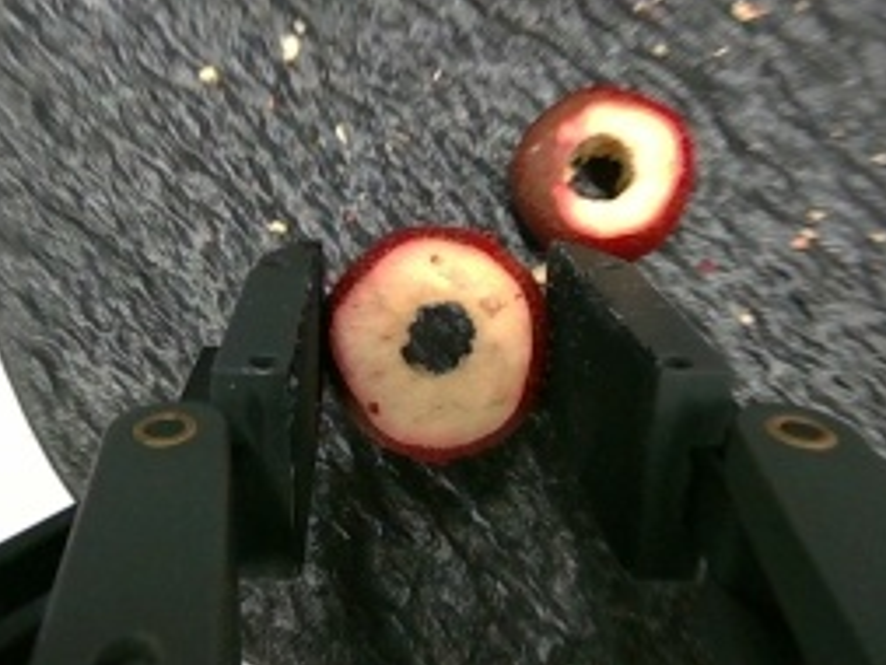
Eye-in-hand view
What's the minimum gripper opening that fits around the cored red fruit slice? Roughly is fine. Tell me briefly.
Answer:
26 mm or so.
